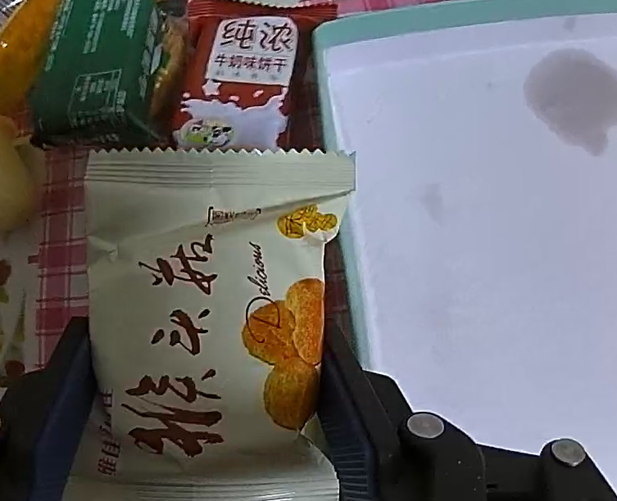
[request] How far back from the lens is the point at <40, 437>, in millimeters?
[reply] 71 millimeters.
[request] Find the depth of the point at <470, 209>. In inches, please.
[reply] 7.2 inches.
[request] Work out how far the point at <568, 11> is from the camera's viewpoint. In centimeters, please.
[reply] 18.0 centimeters.
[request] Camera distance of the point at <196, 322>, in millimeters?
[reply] 99 millimeters.
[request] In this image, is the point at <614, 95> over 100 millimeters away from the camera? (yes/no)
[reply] Yes.
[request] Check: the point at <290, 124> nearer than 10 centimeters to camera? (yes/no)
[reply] No.
